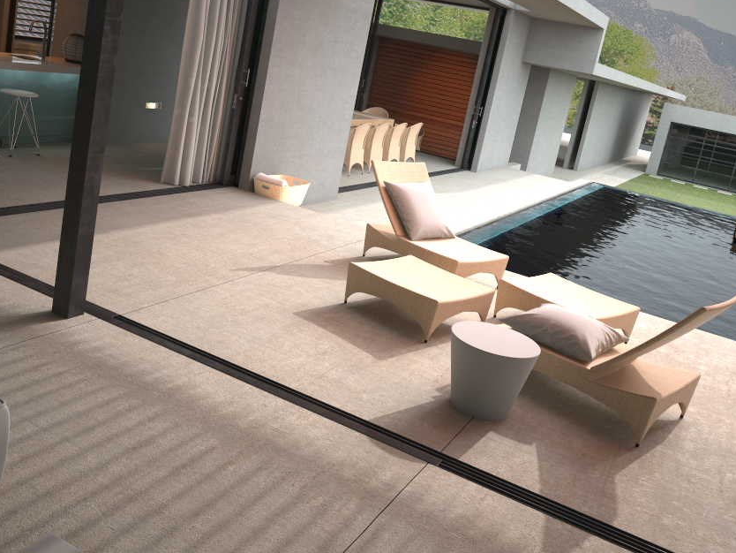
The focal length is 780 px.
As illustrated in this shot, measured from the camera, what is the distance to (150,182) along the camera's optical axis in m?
7.75

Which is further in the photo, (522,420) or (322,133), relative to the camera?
(322,133)

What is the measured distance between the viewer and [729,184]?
1162 inches

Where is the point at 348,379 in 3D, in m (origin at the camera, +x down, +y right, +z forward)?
(0.55, -0.11, 4.29)

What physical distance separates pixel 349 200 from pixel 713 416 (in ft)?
20.8

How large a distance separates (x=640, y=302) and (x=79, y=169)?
6.25 m

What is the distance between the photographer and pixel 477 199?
12666mm

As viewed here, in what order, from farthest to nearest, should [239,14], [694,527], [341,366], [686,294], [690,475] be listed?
1. [686,294]
2. [239,14]
3. [341,366]
4. [690,475]
5. [694,527]

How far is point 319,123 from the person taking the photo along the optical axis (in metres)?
9.33

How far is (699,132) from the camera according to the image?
29.6 meters

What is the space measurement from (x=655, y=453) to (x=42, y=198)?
500 centimetres

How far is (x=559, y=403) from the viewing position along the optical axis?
15.0ft

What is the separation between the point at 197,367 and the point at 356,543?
144cm

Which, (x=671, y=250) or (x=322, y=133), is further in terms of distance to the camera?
(x=671, y=250)

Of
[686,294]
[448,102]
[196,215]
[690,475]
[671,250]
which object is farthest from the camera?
[448,102]

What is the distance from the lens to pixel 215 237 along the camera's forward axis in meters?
6.40

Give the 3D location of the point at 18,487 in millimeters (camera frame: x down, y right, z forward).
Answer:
(744, -1239, 2799)

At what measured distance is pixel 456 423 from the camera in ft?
13.3

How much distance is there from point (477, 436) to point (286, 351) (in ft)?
3.89

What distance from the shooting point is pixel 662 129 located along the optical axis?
98.5 ft

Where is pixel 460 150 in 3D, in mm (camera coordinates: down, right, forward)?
(-2563, 1877, 15809)

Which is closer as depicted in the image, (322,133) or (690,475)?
(690,475)

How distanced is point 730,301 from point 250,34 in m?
5.48
